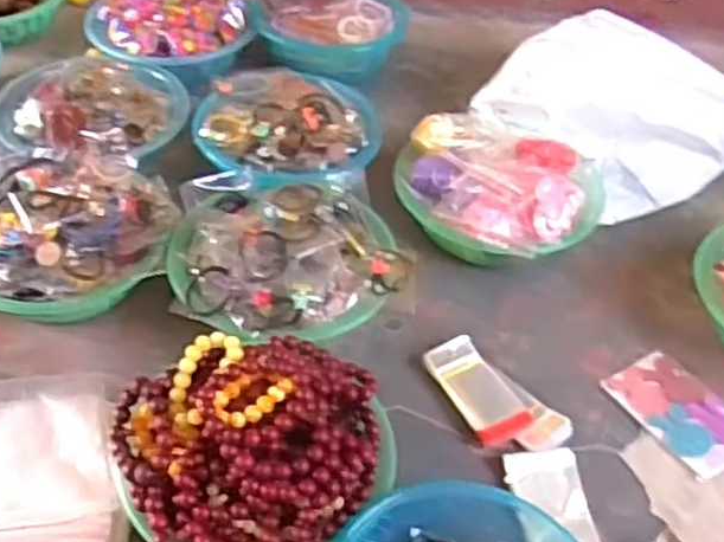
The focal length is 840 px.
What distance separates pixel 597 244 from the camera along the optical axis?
1.08 metres

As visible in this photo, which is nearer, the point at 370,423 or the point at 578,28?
the point at 370,423

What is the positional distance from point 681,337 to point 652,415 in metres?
0.15

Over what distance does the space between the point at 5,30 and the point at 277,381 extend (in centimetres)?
83.1

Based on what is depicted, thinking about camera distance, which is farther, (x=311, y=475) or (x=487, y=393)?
(x=487, y=393)

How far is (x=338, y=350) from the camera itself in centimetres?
89.1

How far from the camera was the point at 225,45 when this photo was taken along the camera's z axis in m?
1.21

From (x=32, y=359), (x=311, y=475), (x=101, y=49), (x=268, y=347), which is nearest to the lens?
(x=311, y=475)

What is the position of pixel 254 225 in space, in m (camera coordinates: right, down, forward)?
(-0.116, -0.047, 0.893)

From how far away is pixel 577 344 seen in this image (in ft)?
3.09

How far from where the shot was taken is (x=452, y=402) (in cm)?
86.0

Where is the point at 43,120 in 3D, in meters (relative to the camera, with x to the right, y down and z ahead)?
(-0.392, -0.183, 1.023)

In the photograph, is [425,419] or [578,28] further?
[578,28]

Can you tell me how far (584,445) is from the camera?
84.3 cm

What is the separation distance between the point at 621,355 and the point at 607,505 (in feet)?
0.61

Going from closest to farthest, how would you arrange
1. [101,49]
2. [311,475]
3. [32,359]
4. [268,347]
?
[311,475] → [268,347] → [32,359] → [101,49]

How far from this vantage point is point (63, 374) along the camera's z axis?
2.694ft

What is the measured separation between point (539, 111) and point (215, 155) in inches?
16.82

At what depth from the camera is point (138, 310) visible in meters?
0.95

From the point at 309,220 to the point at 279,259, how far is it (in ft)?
0.23

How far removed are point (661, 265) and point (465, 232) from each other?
283 millimetres

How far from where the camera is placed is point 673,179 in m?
1.15

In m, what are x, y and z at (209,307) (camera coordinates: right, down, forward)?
(-0.155, 0.038, 0.837)
